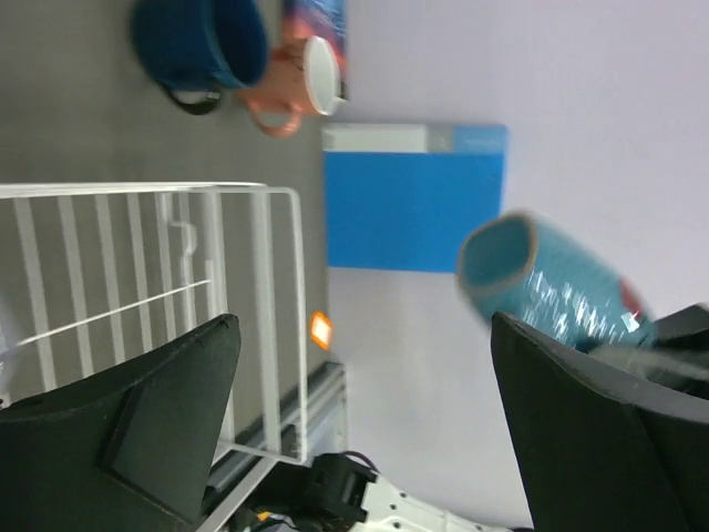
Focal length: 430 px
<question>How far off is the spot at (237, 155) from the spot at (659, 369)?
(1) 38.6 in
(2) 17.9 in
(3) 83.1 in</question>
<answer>2</answer>
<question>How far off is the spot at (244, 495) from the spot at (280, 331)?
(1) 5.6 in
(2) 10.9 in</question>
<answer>2</answer>
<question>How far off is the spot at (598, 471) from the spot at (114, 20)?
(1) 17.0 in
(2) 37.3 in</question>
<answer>1</answer>
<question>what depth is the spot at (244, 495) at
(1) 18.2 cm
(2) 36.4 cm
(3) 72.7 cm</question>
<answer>2</answer>
